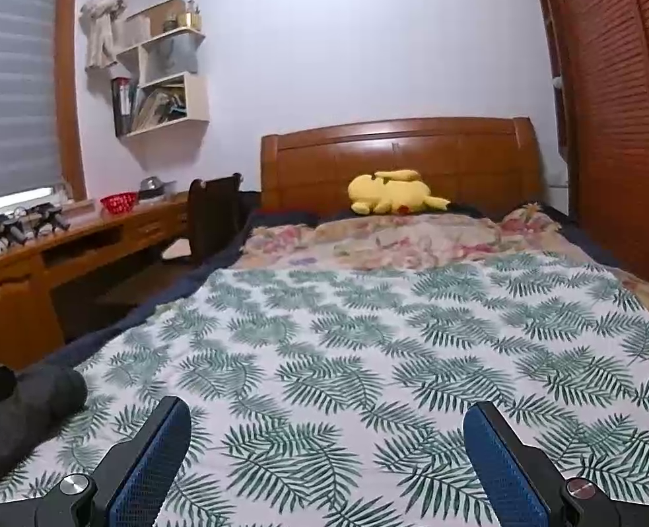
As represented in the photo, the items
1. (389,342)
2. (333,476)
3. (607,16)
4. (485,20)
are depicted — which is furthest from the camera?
(485,20)

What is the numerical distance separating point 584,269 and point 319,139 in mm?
1604

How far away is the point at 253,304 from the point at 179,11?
6.698 ft

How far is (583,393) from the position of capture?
0.498m

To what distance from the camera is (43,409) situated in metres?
0.508

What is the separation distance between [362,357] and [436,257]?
2.476 ft

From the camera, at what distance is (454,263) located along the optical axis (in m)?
1.225

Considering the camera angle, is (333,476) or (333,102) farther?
(333,102)

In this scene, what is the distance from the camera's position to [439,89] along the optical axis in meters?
1.973

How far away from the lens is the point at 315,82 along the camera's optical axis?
2.108 meters

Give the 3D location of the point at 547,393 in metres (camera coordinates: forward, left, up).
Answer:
(0.515, -0.330, -0.186)

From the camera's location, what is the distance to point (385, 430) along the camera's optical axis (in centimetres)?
51.0

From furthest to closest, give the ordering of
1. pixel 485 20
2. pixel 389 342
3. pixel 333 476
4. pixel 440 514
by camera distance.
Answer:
pixel 485 20
pixel 389 342
pixel 333 476
pixel 440 514

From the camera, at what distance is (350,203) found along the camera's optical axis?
2063 mm

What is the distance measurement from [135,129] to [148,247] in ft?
2.678

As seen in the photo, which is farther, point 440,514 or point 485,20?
point 485,20

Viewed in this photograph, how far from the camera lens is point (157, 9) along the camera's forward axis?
2.059 m

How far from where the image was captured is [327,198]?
2101 mm

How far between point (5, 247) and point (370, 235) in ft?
4.870

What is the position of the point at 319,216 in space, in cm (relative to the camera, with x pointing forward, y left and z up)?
(196.6, 2.6, 22.5)

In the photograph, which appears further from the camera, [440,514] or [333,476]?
[333,476]

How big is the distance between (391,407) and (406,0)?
2.149 m

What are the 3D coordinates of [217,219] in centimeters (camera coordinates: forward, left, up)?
(174.0, 46.7, 19.6)
